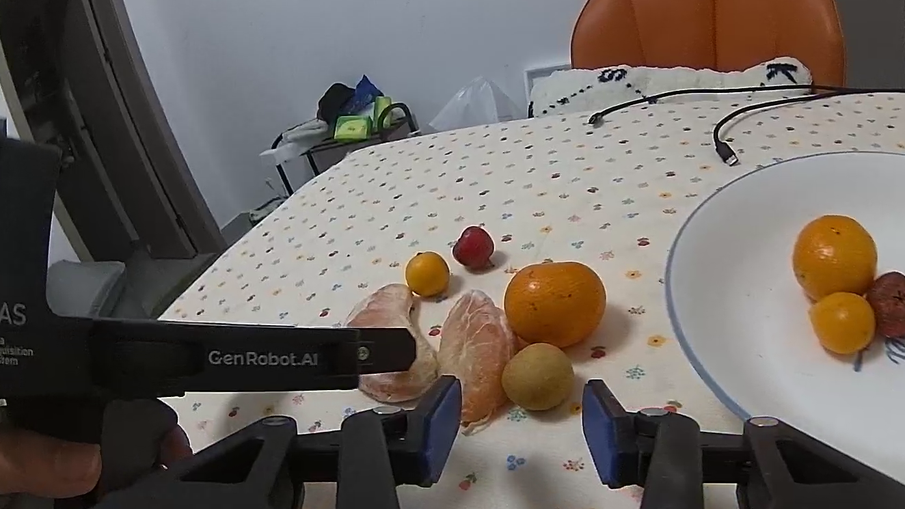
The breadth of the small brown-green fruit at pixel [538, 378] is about 1.1 inches.
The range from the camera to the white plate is 7.1 inches.
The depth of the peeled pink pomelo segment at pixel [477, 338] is 8.5 inches.
